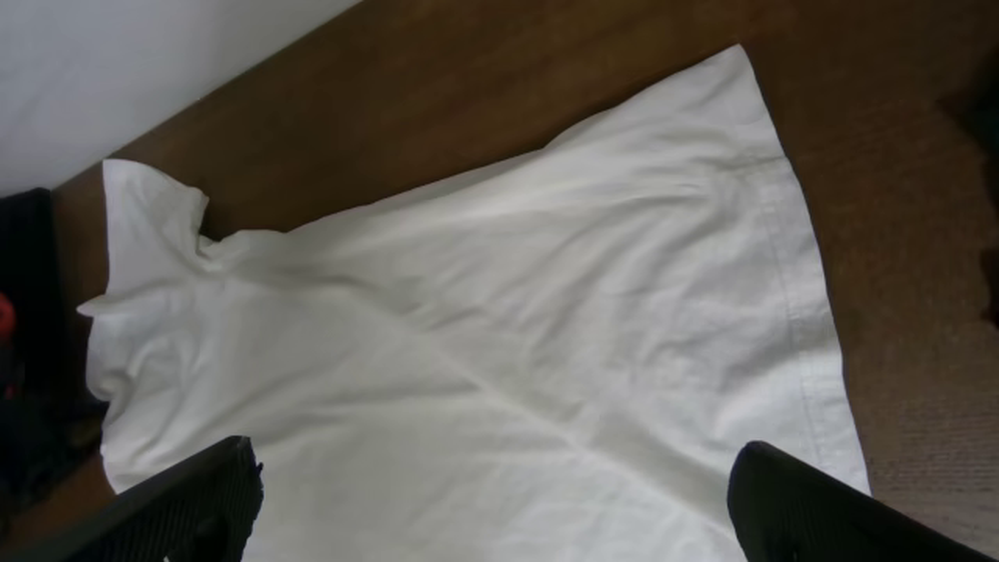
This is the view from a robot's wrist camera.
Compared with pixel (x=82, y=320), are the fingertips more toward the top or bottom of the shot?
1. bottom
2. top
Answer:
1
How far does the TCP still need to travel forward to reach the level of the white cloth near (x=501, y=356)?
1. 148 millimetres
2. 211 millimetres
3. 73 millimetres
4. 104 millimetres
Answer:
2
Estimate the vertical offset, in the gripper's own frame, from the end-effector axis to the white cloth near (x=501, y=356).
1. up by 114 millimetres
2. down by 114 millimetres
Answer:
2
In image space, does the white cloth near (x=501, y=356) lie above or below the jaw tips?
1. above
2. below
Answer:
1
